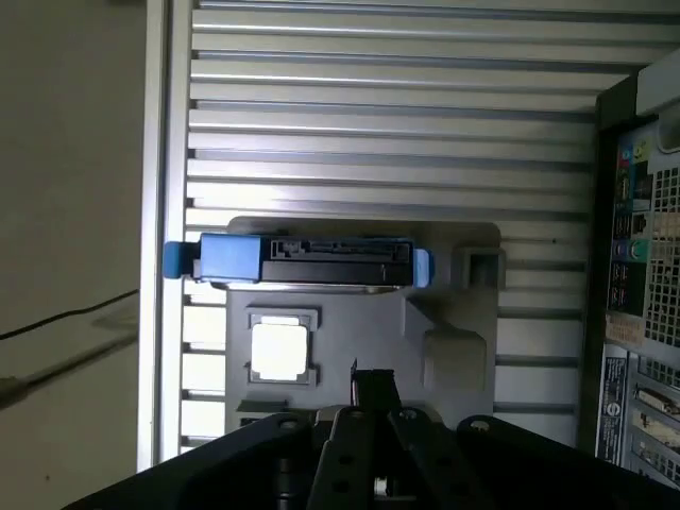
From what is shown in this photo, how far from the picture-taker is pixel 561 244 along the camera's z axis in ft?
1.095

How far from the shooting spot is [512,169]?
1.091 ft

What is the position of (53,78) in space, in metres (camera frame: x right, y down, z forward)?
(-0.802, -0.498, 1.145)

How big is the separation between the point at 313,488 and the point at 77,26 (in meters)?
1.457

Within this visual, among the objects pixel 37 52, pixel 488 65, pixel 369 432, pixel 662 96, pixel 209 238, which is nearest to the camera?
pixel 369 432

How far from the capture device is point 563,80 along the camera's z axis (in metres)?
0.330

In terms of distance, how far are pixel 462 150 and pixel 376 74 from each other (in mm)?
92

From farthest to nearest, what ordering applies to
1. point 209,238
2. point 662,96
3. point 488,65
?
point 488,65, point 662,96, point 209,238

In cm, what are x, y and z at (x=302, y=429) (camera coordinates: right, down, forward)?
(-1.0, 4.2, 10.0)

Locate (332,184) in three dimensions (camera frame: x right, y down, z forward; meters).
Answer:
(-0.008, -0.059, 0.337)

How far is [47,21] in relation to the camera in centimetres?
114.2

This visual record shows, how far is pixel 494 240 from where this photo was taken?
13.04 inches

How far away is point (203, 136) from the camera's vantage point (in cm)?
33.8

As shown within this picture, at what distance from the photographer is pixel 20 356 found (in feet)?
3.814

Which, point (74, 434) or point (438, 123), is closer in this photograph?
point (438, 123)

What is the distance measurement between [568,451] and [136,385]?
1281 millimetres

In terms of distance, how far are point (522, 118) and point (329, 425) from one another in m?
0.309

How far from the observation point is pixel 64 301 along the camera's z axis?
1.156 metres

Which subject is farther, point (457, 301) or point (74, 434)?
point (74, 434)

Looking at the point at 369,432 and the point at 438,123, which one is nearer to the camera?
the point at 369,432

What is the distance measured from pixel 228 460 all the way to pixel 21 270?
1.382 meters

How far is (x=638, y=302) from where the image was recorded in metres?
0.284

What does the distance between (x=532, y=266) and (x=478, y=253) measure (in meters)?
0.073
